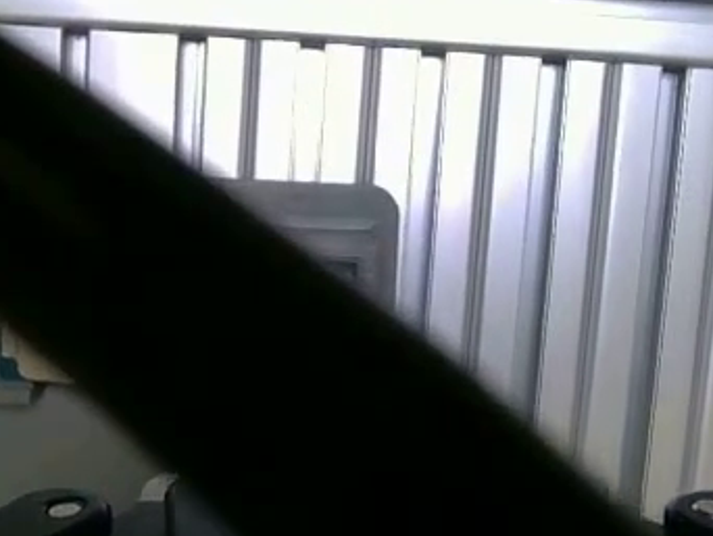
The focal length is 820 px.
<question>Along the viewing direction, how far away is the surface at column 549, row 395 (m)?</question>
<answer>The surface at column 549, row 395 sits about 0.291 metres away.</answer>
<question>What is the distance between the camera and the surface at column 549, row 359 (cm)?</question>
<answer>28.9 centimetres from the camera.</answer>
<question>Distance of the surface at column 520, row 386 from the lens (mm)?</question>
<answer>It's about 291 millimetres away.</answer>
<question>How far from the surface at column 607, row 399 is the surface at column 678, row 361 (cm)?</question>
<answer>Around 2.7 centimetres, point to point.</answer>
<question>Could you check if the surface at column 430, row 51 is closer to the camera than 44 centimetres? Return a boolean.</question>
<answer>True</answer>
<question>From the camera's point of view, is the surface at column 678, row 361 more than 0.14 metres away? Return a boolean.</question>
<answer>True</answer>
